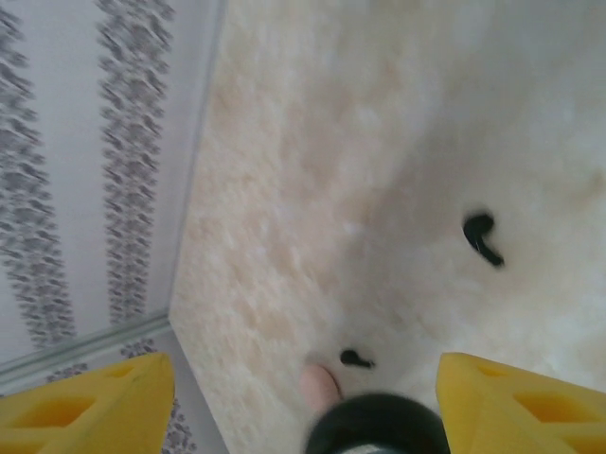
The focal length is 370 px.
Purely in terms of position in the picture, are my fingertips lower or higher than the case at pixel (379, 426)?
higher
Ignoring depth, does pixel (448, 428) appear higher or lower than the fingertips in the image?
lower
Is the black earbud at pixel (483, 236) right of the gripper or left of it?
right
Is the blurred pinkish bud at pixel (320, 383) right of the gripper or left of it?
right
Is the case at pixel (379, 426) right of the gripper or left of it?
right
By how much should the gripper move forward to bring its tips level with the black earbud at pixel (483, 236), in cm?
approx. 11.3 cm
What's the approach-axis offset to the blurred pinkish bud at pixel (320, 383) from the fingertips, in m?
approx. 0.183 m
